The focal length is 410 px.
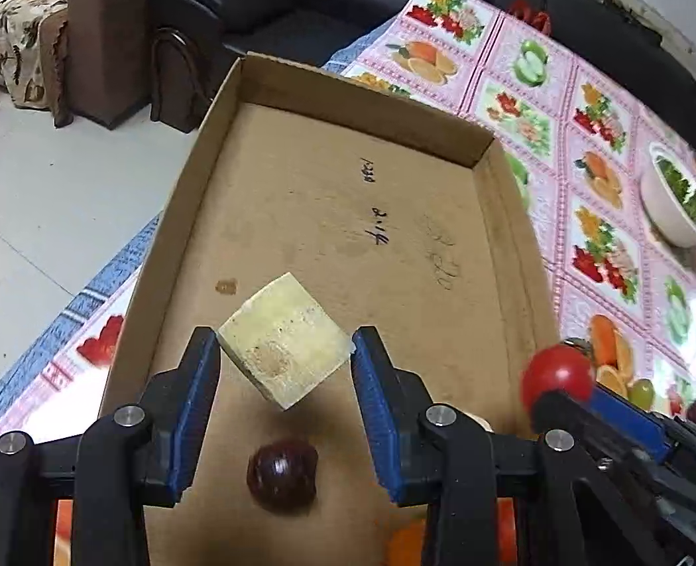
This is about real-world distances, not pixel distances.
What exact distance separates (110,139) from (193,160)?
1.309 metres

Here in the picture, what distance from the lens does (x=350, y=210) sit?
247mm

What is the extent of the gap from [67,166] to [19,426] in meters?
1.303

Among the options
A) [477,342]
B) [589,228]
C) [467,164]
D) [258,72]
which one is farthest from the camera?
[589,228]

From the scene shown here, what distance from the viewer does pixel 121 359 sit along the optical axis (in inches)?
5.17

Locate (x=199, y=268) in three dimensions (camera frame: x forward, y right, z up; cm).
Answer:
(19.5, -7.4, 0.6)

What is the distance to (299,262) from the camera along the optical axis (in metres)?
0.216

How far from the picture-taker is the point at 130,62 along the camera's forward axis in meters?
1.052

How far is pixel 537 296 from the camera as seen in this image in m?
0.228

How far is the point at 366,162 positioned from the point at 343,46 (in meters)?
1.101

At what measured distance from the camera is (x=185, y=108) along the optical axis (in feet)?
3.967

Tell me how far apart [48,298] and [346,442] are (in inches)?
40.94

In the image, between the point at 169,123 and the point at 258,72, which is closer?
the point at 258,72

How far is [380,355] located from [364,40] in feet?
1.336

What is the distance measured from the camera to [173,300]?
0.597 ft

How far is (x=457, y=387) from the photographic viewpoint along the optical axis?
21.0 centimetres

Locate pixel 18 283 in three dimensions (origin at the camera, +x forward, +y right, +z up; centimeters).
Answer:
(84.9, -88.7, -2.9)

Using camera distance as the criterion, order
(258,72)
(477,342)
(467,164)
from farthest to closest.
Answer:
1. (467,164)
2. (258,72)
3. (477,342)

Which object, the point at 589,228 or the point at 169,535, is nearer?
the point at 169,535

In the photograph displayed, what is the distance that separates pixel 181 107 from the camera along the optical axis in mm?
1209

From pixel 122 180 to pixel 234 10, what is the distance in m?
0.638

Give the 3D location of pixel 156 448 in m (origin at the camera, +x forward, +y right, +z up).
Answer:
(0.071, -0.037, -0.034)

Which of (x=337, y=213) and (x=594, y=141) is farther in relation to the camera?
(x=594, y=141)
